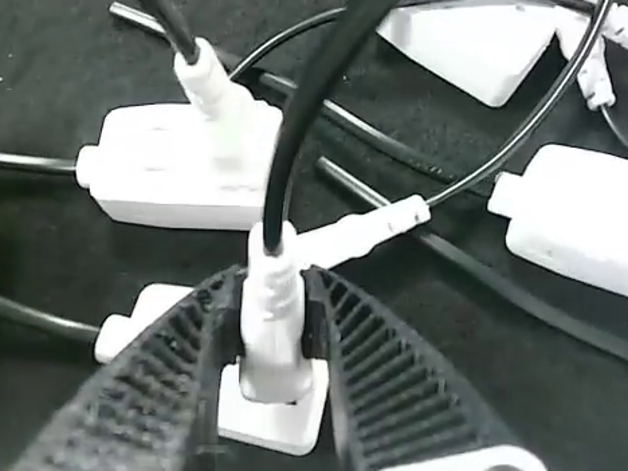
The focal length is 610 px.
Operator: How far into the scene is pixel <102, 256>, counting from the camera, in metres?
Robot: 0.170m.
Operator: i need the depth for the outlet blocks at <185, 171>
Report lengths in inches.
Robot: 6.2in.
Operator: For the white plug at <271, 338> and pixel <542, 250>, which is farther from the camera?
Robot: Pixel <542, 250>.
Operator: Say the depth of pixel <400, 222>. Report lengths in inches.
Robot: 6.2in.
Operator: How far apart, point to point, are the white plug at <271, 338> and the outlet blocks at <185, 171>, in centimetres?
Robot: 5.9cm.
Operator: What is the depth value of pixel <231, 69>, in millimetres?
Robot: 187mm.
